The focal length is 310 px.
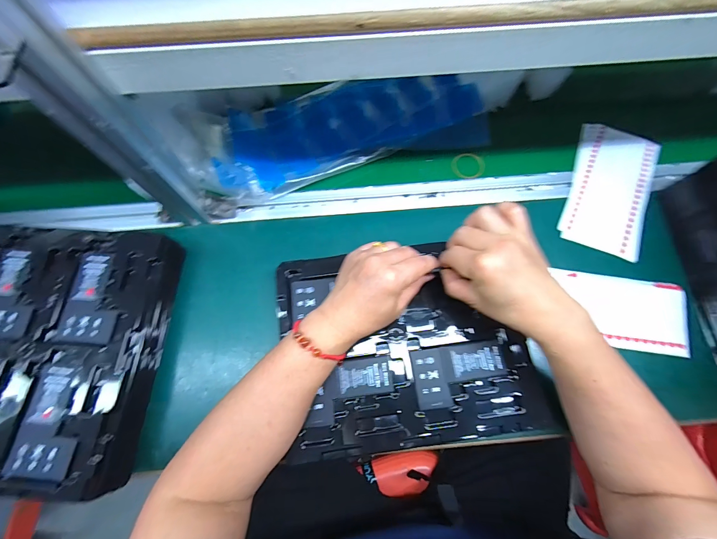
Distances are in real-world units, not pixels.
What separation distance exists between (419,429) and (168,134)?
1.495ft

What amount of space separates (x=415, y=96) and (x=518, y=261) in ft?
1.105

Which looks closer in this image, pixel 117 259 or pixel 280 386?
pixel 280 386

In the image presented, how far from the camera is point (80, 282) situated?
1.189 feet

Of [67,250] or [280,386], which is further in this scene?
[67,250]

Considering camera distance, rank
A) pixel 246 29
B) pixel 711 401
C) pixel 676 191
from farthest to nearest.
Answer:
pixel 676 191 > pixel 711 401 > pixel 246 29

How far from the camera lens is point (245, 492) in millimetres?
292

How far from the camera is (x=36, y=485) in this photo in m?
0.295

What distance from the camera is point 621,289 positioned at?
396 mm

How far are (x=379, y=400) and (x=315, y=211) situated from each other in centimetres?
27.1

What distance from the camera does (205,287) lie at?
414mm

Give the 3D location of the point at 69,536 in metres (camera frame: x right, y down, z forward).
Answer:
(-0.867, 0.800, 0.936)

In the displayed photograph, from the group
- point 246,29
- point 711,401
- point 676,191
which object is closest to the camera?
point 246,29

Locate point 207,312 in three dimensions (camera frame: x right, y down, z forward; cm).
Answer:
(-19.4, 5.5, 39.9)

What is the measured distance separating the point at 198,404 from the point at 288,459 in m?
0.128

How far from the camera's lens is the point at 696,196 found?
0.394 meters

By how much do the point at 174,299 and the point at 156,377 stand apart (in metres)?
0.095

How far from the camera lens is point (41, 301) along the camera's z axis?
356mm

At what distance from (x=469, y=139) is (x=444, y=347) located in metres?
0.310

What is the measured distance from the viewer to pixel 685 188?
407 mm

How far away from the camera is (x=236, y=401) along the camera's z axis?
0.296 metres

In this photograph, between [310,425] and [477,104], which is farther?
[477,104]

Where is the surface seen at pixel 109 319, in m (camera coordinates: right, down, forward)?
(-0.281, 0.056, 0.352)
